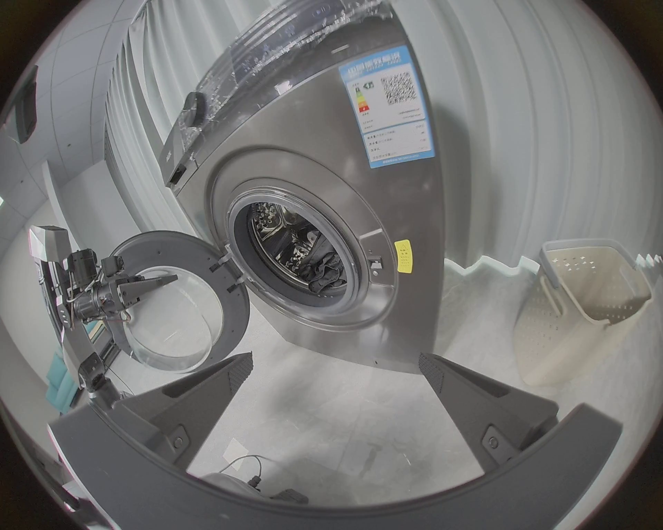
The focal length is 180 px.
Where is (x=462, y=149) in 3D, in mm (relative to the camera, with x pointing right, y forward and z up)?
(453, 470, 400)

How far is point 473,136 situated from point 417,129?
582mm

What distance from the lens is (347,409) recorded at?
48.2 cm

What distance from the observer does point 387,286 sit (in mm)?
294

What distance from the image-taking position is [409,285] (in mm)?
265

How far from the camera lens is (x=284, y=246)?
0.673 meters

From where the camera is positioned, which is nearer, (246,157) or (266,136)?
(266,136)

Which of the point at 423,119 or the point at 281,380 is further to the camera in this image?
the point at 281,380

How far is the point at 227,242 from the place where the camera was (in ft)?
1.405

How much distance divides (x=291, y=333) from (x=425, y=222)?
0.615m

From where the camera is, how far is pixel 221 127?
199mm

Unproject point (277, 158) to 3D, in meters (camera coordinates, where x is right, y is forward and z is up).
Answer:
(-0.074, 0.217, 0.144)

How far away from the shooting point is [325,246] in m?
0.492

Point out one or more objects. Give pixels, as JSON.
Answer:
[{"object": "basket", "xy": [586, 303]}]

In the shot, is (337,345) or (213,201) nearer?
(213,201)

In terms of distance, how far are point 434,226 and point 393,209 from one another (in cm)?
5.3

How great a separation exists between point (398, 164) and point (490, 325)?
0.695 metres

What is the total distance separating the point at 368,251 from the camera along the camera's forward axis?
26.7 centimetres
